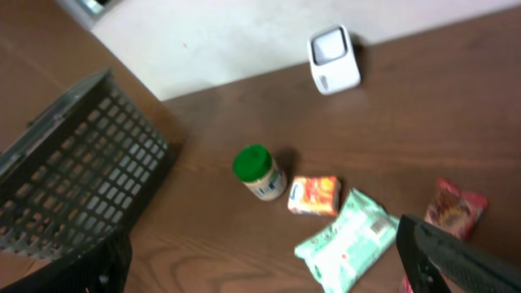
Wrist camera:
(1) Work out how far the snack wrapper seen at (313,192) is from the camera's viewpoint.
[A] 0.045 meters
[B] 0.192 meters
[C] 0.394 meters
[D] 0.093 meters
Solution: [C] 0.394 meters
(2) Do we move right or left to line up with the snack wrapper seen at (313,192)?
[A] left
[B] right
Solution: [B] right
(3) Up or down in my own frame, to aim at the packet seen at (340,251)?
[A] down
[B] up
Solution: [A] down
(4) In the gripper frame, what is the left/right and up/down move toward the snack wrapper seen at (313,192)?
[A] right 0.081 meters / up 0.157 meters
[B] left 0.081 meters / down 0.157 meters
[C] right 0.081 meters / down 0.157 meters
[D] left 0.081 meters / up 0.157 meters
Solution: [C] right 0.081 meters / down 0.157 meters
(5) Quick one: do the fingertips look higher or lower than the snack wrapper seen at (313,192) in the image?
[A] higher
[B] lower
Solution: [B] lower
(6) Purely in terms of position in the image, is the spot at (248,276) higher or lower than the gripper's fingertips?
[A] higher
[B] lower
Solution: [B] lower
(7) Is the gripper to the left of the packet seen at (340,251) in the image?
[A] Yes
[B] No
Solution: [A] Yes
